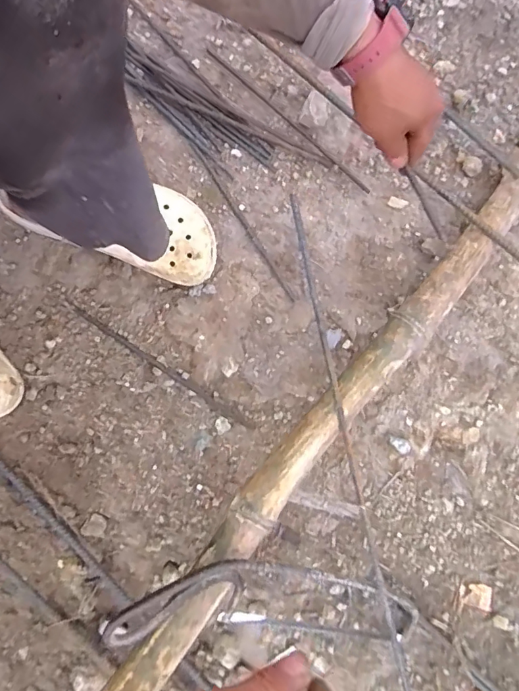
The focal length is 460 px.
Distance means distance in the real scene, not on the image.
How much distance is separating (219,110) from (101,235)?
0.829 feet

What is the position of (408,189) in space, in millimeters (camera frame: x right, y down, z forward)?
(219, -230, 650)

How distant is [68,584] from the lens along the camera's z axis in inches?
25.09

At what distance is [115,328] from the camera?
628 millimetres

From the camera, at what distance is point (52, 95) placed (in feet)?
0.766

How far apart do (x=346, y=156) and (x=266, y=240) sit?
0.582ft

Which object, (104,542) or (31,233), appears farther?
(104,542)

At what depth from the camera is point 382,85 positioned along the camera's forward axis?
356 millimetres

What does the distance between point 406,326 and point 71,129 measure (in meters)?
0.427

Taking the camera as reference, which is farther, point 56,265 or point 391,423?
point 391,423

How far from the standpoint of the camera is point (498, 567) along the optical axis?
68.5 centimetres

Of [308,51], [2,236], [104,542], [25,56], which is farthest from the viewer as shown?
[104,542]

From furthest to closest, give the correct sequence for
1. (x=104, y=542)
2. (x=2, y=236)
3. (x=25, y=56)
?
(x=104, y=542)
(x=2, y=236)
(x=25, y=56)

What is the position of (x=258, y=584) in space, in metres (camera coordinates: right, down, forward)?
(0.000, 0.318, 0.653)

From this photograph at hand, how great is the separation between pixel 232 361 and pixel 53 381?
240mm

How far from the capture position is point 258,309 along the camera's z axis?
633mm

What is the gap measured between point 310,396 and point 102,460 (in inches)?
11.65

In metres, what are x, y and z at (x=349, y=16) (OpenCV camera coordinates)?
(0.068, -0.247, 0.321)

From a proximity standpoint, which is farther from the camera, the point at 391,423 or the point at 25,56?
the point at 391,423

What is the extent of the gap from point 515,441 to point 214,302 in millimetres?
481

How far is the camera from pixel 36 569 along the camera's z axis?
0.637 metres

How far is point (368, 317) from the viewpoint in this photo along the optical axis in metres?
0.638

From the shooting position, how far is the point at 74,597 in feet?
2.077
